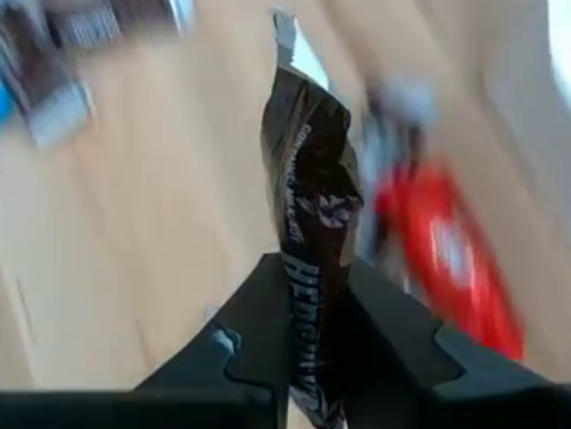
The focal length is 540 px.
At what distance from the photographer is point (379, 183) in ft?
0.726

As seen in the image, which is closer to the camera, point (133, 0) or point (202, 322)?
point (202, 322)

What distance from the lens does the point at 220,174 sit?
23.2cm

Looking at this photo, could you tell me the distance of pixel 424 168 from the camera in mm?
218

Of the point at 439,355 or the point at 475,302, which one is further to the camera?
the point at 475,302

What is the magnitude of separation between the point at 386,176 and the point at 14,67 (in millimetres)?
170

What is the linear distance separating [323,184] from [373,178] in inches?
5.56

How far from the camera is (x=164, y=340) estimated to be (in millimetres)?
215

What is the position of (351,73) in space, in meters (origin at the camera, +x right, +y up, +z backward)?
(0.030, 0.064, -0.244)

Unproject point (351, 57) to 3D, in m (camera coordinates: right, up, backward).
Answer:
(0.030, 0.073, -0.247)

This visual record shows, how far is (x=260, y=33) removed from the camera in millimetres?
249

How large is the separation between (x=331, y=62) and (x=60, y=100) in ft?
0.403

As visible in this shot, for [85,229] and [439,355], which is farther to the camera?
[85,229]

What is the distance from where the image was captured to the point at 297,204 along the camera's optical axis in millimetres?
86

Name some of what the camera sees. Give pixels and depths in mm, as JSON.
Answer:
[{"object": "dark brown candy bar", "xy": [307, 211], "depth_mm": 86}]

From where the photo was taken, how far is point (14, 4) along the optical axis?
0.792 ft

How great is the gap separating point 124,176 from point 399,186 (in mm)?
116

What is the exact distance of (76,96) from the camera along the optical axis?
9.17 inches
